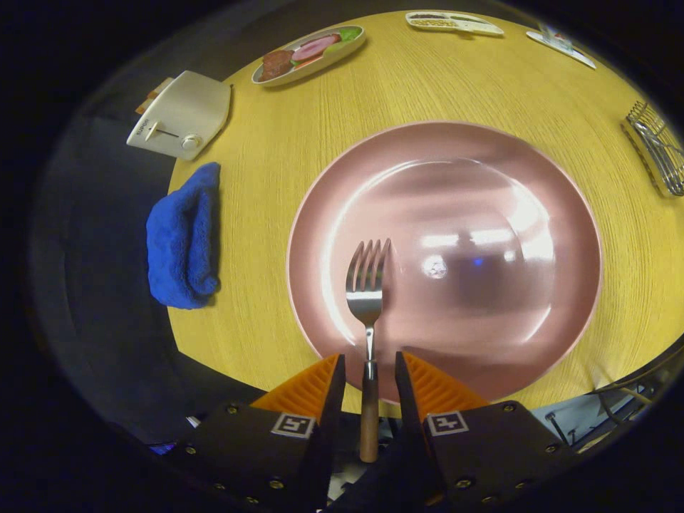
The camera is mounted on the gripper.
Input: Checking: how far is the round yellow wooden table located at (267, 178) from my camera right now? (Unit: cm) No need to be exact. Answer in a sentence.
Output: The depth of the round yellow wooden table located at (267, 178) is 22 centimetres.
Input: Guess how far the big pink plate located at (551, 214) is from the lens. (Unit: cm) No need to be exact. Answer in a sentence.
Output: Seen from the camera, the big pink plate located at (551, 214) lies at a depth of 9 centimetres.
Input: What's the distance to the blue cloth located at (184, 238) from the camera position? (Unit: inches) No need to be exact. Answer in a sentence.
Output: The blue cloth located at (184, 238) appears at a camera distance of 8 inches.
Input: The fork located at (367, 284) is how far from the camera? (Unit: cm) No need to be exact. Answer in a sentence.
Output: From where the picture was taken, the fork located at (367, 284) is about 14 centimetres away.
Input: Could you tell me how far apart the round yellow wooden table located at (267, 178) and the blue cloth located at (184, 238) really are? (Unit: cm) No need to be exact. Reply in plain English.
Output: Straight-line distance, the round yellow wooden table located at (267, 178) to the blue cloth located at (184, 238): 12 centimetres.
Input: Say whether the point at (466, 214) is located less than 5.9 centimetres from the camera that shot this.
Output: Nope
